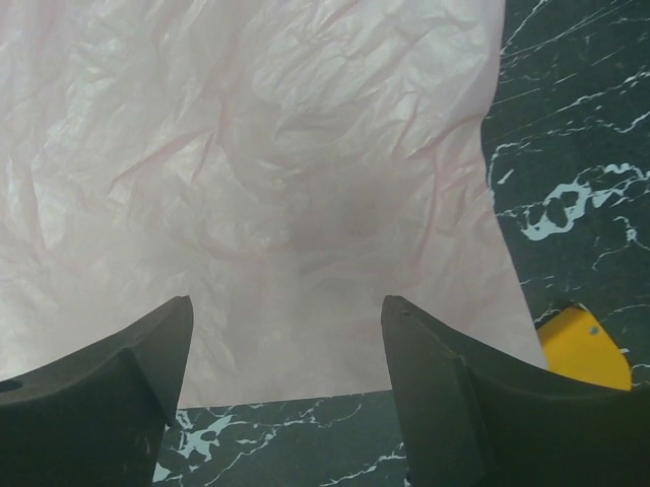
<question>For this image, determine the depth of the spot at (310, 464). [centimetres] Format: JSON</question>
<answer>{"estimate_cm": 26.1}</answer>
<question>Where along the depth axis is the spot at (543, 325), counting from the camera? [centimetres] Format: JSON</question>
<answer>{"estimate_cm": 25.8}</answer>
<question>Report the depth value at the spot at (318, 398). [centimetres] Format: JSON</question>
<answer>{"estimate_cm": 26.0}</answer>
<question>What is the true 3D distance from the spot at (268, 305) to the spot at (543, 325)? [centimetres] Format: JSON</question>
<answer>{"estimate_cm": 15.7}</answer>
